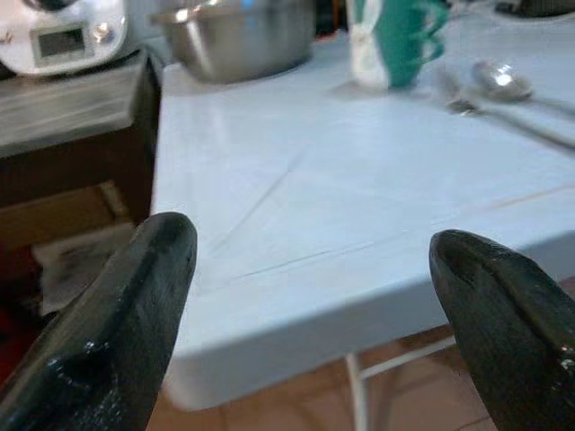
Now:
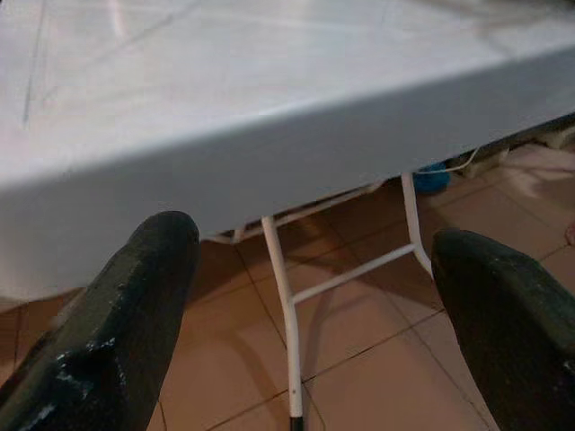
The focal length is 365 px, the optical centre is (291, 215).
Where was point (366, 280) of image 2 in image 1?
[437, 358]
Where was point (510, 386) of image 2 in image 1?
on the gripper
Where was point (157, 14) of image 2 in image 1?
[266, 181]
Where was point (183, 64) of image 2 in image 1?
[289, 240]
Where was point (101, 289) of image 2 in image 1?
on the gripper
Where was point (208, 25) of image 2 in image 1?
[304, 195]
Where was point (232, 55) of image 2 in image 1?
[322, 230]
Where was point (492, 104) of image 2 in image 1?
hidden
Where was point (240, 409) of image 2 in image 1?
out of view
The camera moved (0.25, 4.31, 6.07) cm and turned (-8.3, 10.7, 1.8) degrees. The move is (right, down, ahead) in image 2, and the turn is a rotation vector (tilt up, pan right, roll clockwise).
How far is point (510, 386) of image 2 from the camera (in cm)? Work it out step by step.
Match in image 1: it moves with the camera, so can't triangulate
Depth by eye ~ 6.7 cm
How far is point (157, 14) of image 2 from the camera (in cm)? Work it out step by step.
Match in image 1: (266, 181)
Lens distortion: small
With the camera's turn undone = (266, 181) rotated by (8.3, -10.7, -1.8) degrees = (192, 126)
Disparity in y = 126 - 14 = 112 px
Pixels from centre = 126 - 215 = -89 px
Depth = (focal length * move down - pixels from centre * move ahead) / disparity = (365 * 4.31 - (-89) * 6.07) / 112 = (1573.15 - (-540.23)) / 112 = 2113.38 / 112 = 18.9 cm
